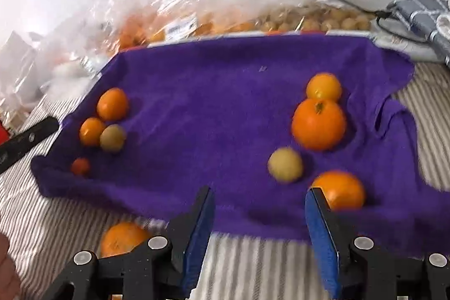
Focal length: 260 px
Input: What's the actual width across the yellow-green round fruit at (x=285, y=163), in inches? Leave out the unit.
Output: 1.0
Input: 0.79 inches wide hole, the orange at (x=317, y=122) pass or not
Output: no
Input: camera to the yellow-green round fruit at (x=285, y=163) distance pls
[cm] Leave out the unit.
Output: 17.8
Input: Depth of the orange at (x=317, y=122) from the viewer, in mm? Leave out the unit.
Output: 183
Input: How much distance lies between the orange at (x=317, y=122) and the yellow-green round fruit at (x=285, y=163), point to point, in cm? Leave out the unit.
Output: 3.8
